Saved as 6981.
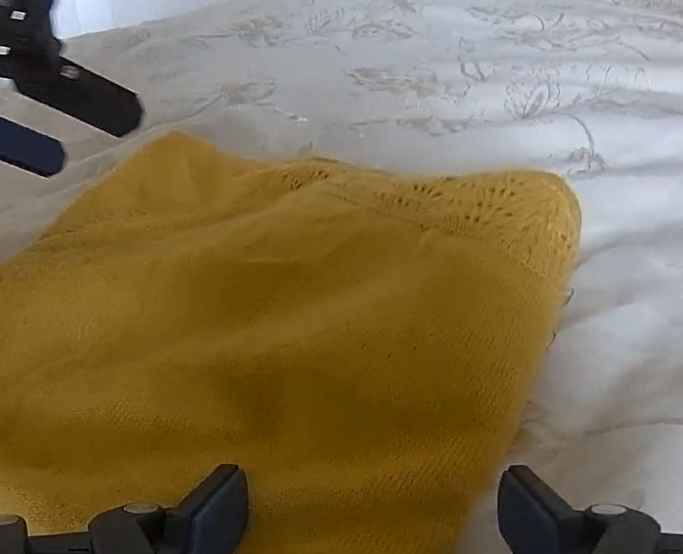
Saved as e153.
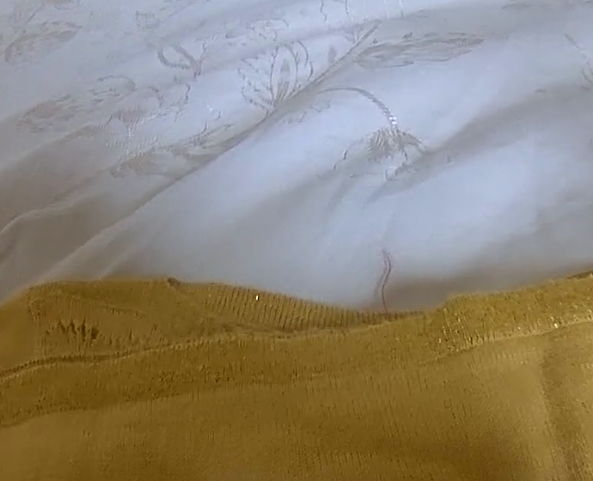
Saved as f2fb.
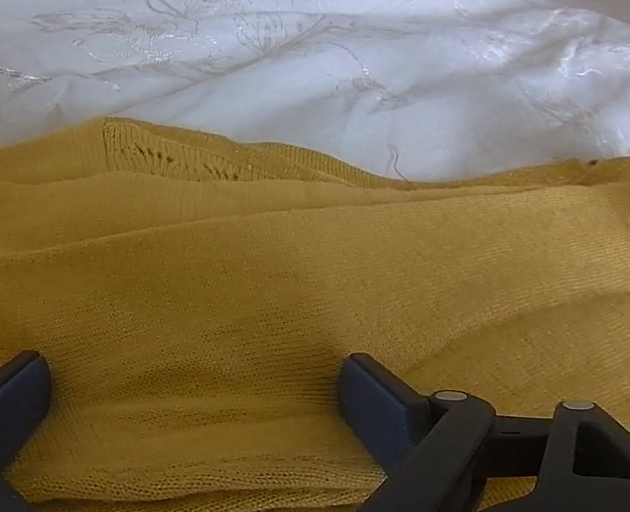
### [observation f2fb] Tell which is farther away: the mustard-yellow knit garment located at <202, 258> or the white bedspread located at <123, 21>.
the white bedspread

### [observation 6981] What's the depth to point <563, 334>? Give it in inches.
9.1 inches

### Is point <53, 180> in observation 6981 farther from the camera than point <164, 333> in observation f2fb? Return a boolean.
true

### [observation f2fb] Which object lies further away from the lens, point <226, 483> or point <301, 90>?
point <301, 90>

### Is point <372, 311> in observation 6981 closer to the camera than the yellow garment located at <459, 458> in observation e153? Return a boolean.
false

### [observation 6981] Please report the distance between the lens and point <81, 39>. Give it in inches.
27.1 inches

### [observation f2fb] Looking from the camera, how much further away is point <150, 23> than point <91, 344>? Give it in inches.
7.9 inches

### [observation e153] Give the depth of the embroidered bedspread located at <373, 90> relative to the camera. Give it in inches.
11.4 inches

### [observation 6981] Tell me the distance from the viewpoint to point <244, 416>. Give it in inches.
7.2 inches

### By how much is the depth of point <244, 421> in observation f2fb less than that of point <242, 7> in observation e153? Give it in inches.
10.9 inches

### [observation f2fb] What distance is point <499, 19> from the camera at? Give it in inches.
19.3 inches

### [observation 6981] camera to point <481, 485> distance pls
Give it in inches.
6.6 inches

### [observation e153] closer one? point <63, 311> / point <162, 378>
point <162, 378>

